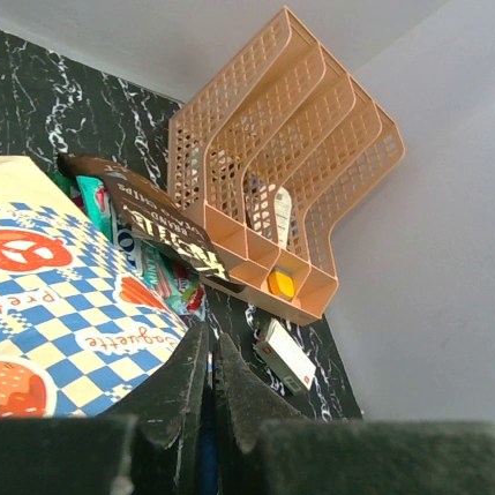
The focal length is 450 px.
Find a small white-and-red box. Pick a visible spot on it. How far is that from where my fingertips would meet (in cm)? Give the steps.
Where the fingertips would meet: at (209, 337), depth ≈ 14.9 cm
Small white-and-red box: at (287, 354), depth ≈ 72.0 cm
Forward = object depth - fingertip depth = 72.0 - 14.9 = 57.1 cm
Right of the fingertips ≈ 11.7 cm
Down from the fingertips ≈ 10.0 cm
Distance = √(forward² + right² + down²) = √(57.1² + 11.7² + 10.0²) = 59.1 cm
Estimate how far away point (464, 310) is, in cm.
78.2
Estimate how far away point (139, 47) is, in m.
0.755
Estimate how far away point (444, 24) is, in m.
0.842
